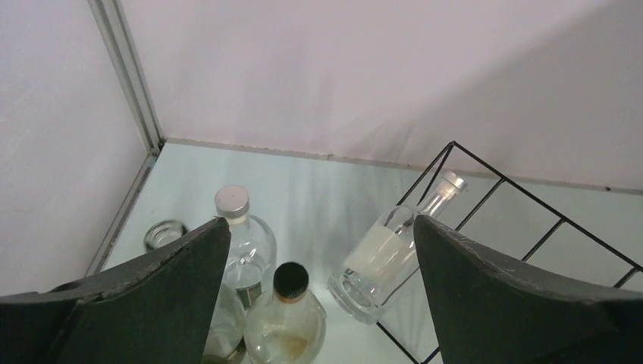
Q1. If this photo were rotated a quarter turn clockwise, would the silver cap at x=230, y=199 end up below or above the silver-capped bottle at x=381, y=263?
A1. above

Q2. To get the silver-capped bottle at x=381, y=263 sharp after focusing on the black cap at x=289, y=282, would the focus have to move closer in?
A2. no

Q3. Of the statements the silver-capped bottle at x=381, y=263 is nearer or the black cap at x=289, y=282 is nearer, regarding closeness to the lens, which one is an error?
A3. the silver-capped bottle is nearer

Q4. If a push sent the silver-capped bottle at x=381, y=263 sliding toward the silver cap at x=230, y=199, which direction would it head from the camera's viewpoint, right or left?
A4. left

